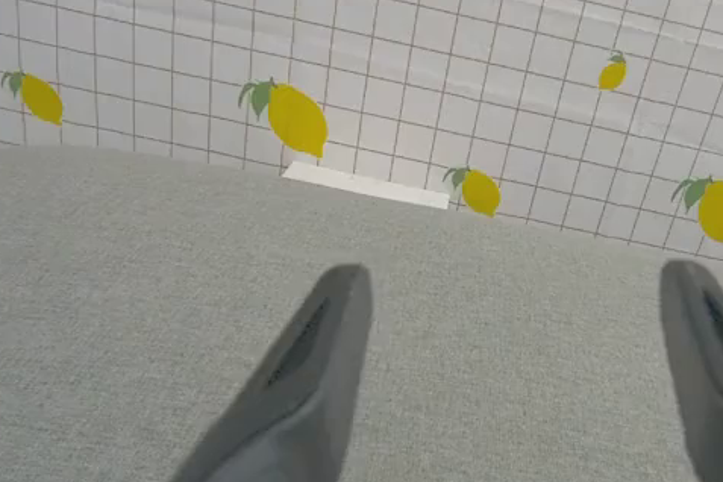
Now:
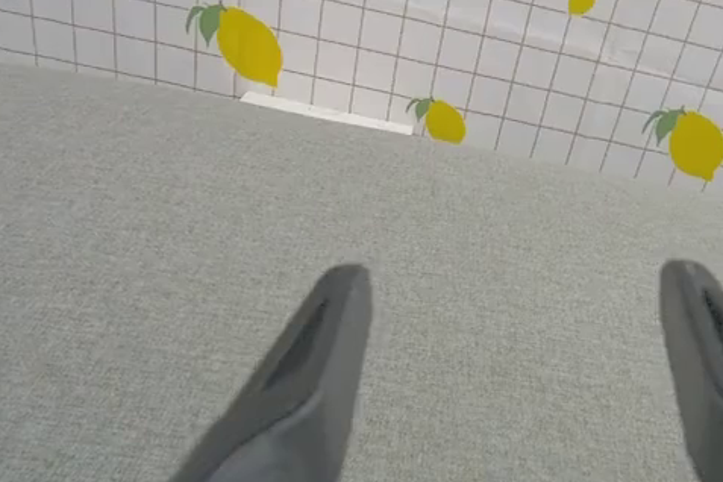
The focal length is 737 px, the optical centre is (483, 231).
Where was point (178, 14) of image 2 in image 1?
[231, 90]
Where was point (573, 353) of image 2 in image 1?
[613, 423]
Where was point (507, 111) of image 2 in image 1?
[539, 180]
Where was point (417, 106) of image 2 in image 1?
[454, 175]
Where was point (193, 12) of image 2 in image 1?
[245, 89]
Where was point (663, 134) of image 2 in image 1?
[691, 202]
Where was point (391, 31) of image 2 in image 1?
[431, 105]
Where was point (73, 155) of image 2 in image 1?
[156, 235]
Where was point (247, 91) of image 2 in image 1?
[294, 161]
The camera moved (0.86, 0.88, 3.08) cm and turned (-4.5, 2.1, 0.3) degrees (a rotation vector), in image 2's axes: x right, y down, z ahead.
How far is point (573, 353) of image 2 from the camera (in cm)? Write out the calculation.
Match in image 1: (613, 423)
Lens distortion: small
Corrected for the turn = (613, 423) rotated by (4.5, -2.1, -0.3) degrees = (584, 361)
Parallax in x = 584 - 573 = 11 px
Pixels from centre = 584 - 483 = 101 px
Depth = (focal length * move right - pixels from centre * move ahead) / parallax = (737 * 0.86 - 101 * 3.08) / 11 = (633.82 - 311.08) / 11 = 322.74 / 11 = 29.3 cm
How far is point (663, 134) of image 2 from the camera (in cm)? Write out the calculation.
Match in image 1: (691, 202)
Lens distortion: small
Corrected for the turn = (691, 202) rotated by (4.5, -2.1, -0.3) degrees = (663, 143)
Parallax in y = 143 - 134 = 9 px, too small to triangulate
Estimated depth ≈ 96.6 cm
